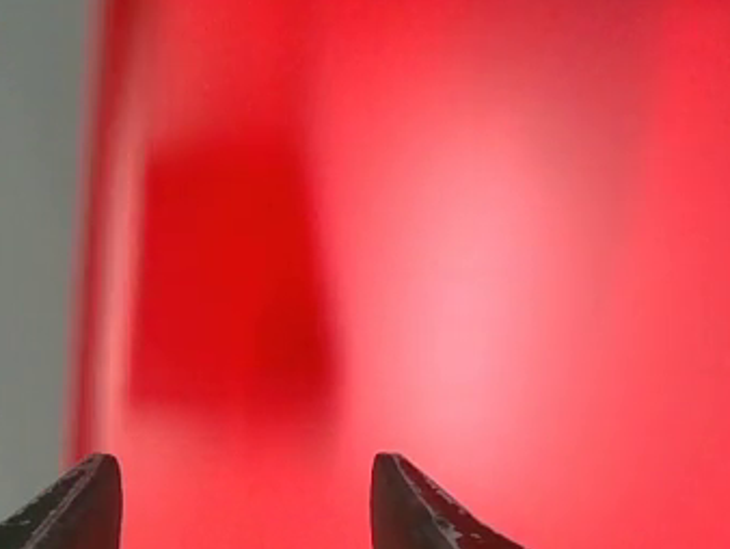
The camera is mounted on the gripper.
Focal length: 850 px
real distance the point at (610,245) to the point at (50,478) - 13cm
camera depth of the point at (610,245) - 19cm
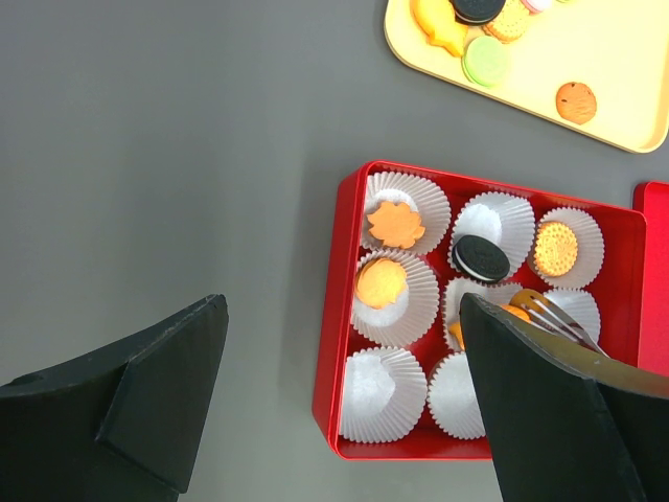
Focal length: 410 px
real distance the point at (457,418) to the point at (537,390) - 26cm
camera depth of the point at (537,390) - 9cm
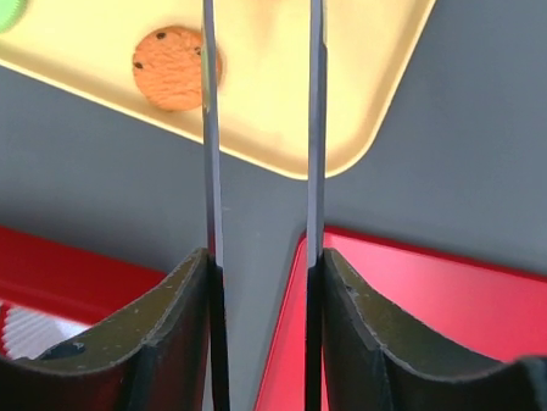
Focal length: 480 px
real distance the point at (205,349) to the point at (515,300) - 21cm
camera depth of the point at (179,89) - 23cm
